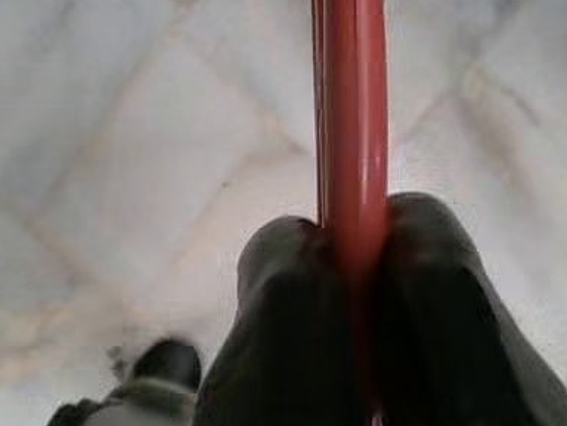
Please tell me the depth of pixel <89, 349> as seen from the camera. Measure in centimeters. A rough figure will do. 60
For this image, is the camera closer to pixel <381, 45> or not, when compared with pixel <288, 77>? Return a boolean. true
Need depth of pixel <467, 164> from the camera. Measure in centimeters. A rough figure will do. 65
I'd like to know the distance between pixel <498, 31> and pixel <89, 349>. Measure in centimeters. A rough figure will do. 56
Say the depth of pixel <498, 31>. Measure in centimeters. A rough figure will do. 67
